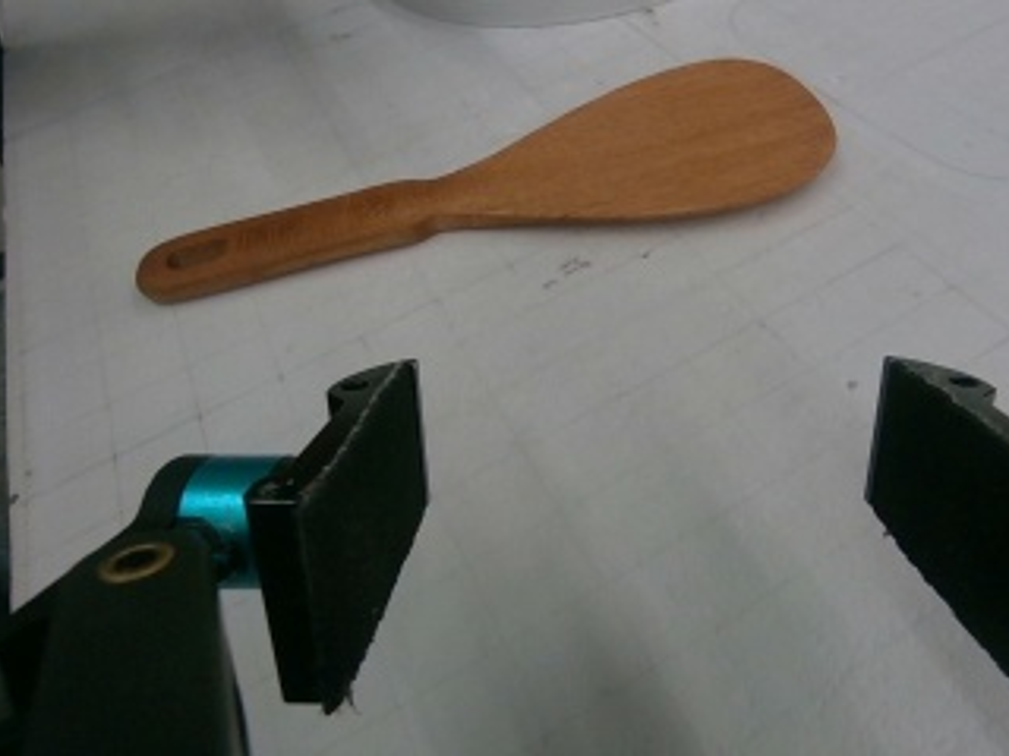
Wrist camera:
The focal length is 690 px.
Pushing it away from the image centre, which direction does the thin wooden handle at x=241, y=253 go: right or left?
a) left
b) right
a)
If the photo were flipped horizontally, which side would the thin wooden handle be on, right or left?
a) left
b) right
b)
